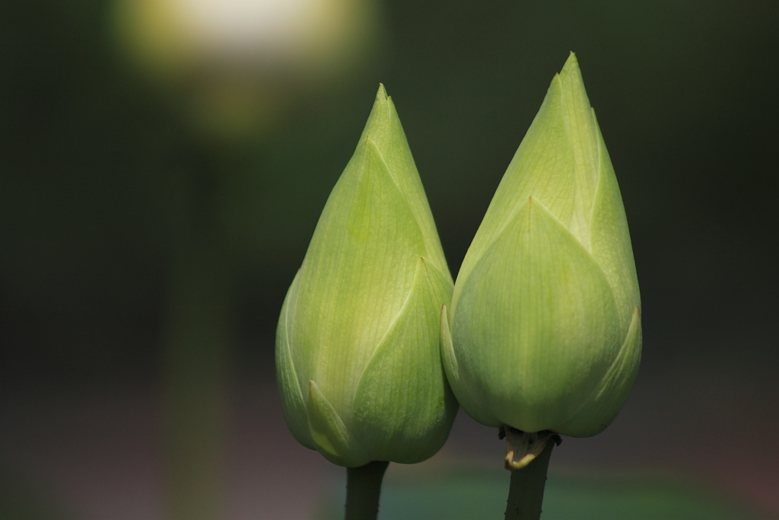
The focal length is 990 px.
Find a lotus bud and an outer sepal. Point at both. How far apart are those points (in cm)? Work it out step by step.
Lotus bud: at (548, 284), depth ≈ 25.1 cm
Outer sepal: at (410, 378), depth ≈ 27.3 cm
Difference across the image ≈ 4.3 cm
Depth difference = 27.3 - 25.1 = 2.2 cm
Distance = √(difference across the image² + depth difference²) = √(4.3² + 2.2²) = 4.8 cm
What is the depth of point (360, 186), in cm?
27.7
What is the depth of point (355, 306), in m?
0.28
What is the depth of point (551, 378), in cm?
25.2
